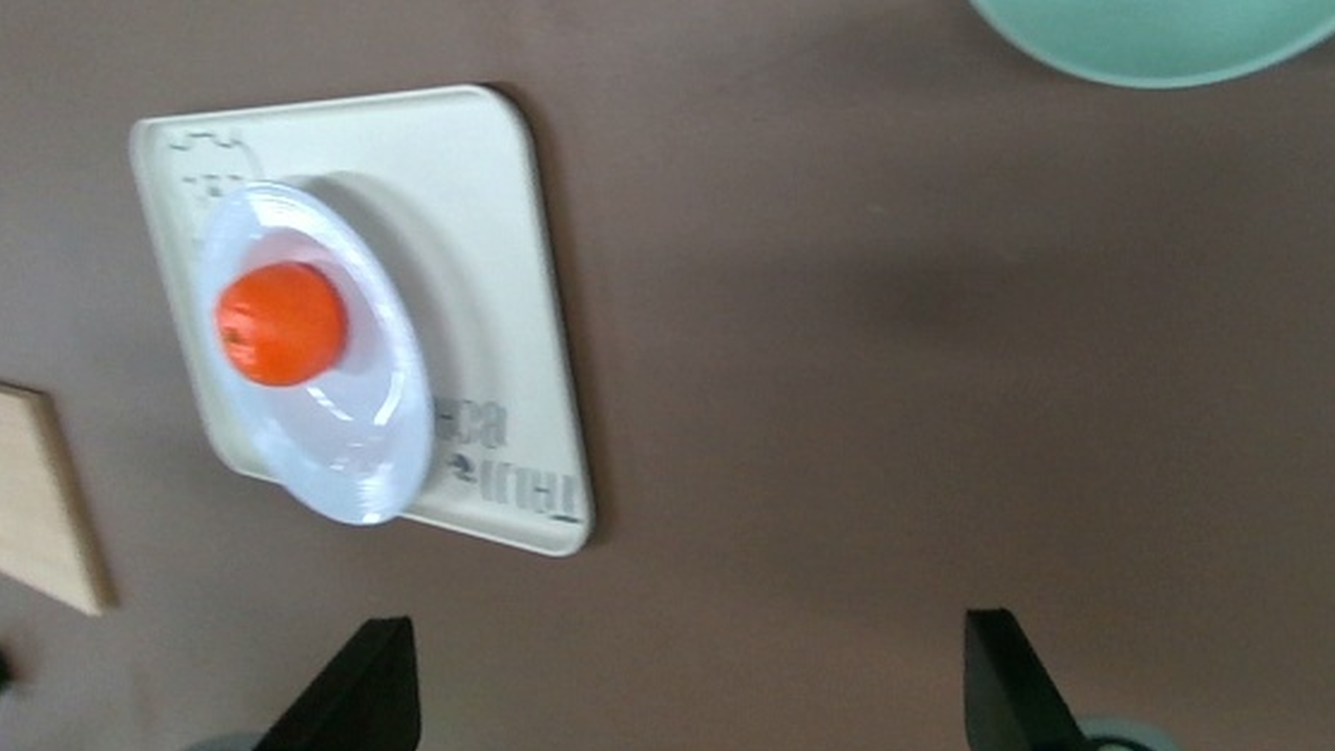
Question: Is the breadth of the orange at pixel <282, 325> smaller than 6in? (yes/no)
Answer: yes

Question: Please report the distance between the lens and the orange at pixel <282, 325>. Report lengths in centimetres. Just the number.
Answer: 54.0

